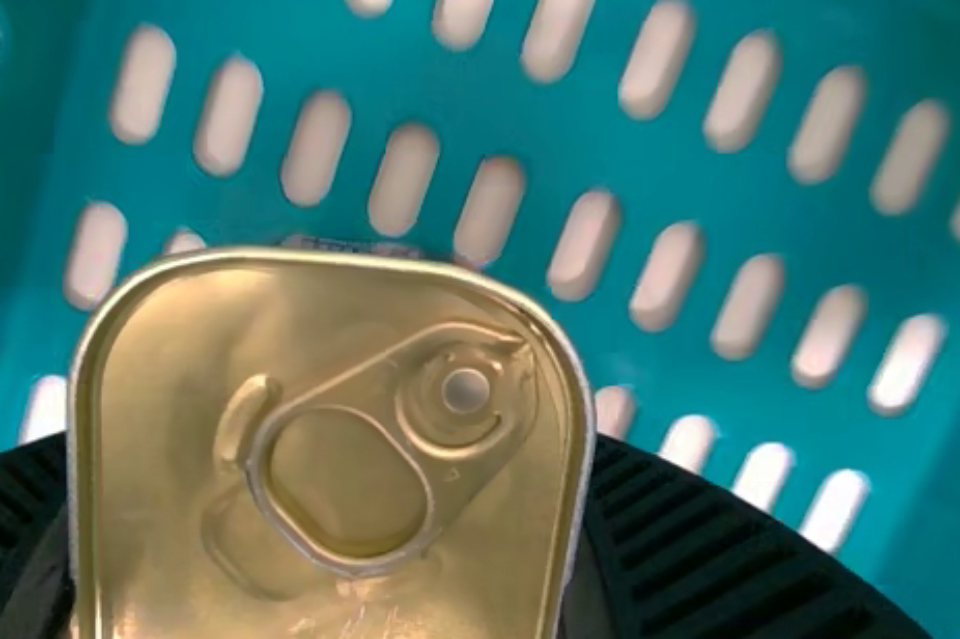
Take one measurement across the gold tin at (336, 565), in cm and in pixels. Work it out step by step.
True size: about 5.6 cm
Edge pixels: (73, 565), (562, 565)
Size in pixels = 562 - 73 = 489 px
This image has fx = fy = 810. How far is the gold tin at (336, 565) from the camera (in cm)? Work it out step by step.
Distance = focal length * true size / size in pixels = 810 * 5.6 / 489 = 9.3 cm
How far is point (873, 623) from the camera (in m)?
0.077
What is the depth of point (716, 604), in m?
0.082
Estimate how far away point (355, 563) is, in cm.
9.4
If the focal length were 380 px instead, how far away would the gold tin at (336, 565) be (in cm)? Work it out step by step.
Distance = focal length * true size / size in pixels = 380 * 5.6 / 489 = 4.4 cm
